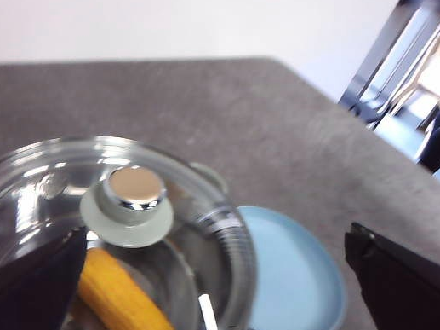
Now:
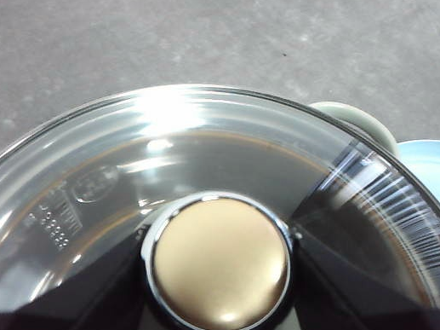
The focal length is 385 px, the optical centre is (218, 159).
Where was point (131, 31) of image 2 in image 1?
[69, 116]
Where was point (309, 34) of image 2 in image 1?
[193, 140]
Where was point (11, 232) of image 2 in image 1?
[12, 189]
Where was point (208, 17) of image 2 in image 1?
[126, 117]
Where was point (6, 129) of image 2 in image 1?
out of view
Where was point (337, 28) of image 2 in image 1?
[212, 139]
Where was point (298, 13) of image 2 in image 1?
[188, 126]
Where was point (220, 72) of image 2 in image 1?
hidden
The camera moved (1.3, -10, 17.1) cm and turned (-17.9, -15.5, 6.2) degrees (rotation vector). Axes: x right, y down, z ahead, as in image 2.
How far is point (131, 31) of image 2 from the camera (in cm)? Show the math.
In image 1: (69, 116)
Lens distortion: small
With the camera's turn undone = (69, 116) rotated by (17.9, 15.5, -6.2) degrees = (163, 4)
Parallax in x = 163 - 131 = 32 px
Pixels from centre = 163 - 218 = -55 px
Depth = (focal length × move right - pixels from centre × move ahead) / parallax = (385 × 1.3 - (-55) × 17.1) / 32 = (500.5 - (-940.5)) / 32 = 1441 / 32 = 45.0 cm
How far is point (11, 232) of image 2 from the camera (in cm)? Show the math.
In image 1: (12, 189)
Lens distortion: small
With the camera's turn undone = (12, 189) rotated by (17.9, 15.5, -6.2) degrees = (128, 85)
Parallax in y = 85 - 232 = -147 px
Pixels from centre = 85 - 159 = -74 px
Depth = (focal length × move down - pixels from centre × move ahead) / parallax = (385 × (-10) - (-74) × 17.1) / (-147) = (-3850 - (-1265.4)) / (-147) = -2584.6 / (-147) = 17.6 cm
